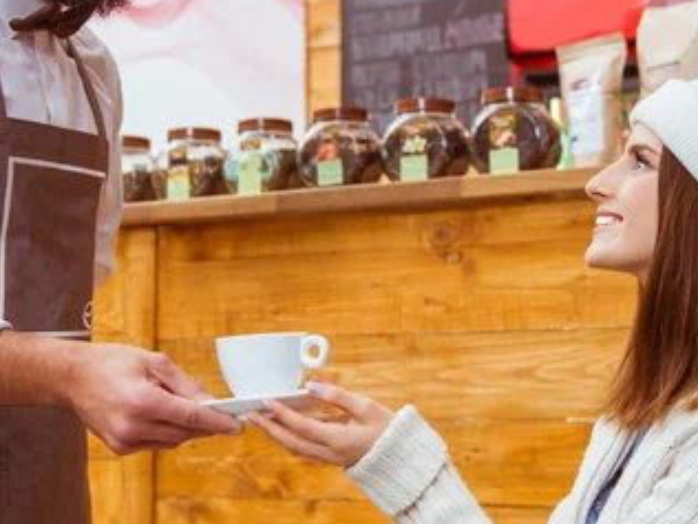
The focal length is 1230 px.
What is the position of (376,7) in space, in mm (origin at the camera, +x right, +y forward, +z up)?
(101, 4469, 929)

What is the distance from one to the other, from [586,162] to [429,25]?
231cm

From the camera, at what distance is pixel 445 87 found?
14.1 feet

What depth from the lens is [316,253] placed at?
2.24 metres

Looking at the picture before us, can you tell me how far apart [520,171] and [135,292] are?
77 centimetres

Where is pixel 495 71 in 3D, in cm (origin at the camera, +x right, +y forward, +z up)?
(51, 422, 65)

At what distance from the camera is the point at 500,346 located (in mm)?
2080

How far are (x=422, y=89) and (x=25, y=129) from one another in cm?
295

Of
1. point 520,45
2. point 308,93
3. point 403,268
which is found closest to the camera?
point 403,268

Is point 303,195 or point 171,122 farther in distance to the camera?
point 171,122

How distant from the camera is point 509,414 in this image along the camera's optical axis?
2065mm

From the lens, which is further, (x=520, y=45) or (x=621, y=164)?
(x=520, y=45)

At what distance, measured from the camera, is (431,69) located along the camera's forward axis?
4.34 meters

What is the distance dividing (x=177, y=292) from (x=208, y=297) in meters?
0.07

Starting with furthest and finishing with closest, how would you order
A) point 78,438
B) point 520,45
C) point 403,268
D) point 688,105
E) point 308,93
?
point 308,93 > point 520,45 > point 403,268 > point 78,438 > point 688,105

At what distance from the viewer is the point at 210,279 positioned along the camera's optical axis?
7.67 feet

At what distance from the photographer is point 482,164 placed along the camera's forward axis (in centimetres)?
219

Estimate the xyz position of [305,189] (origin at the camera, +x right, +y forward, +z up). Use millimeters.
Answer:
(-79, 2255, 133)

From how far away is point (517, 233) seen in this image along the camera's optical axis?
6.84 feet

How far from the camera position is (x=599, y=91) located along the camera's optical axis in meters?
2.18

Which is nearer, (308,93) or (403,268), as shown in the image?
(403,268)

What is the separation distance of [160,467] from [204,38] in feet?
9.21
